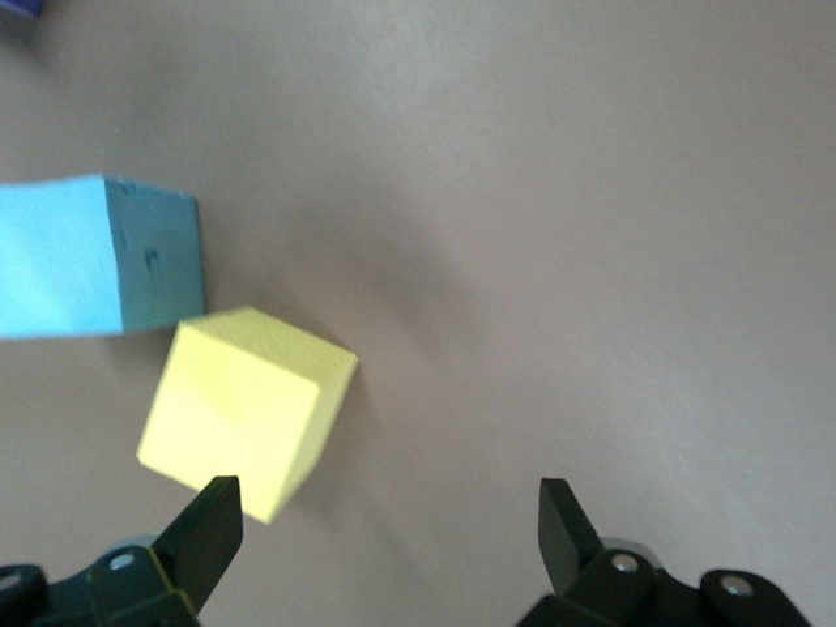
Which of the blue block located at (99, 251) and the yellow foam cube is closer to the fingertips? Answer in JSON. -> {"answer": "yellow foam cube"}
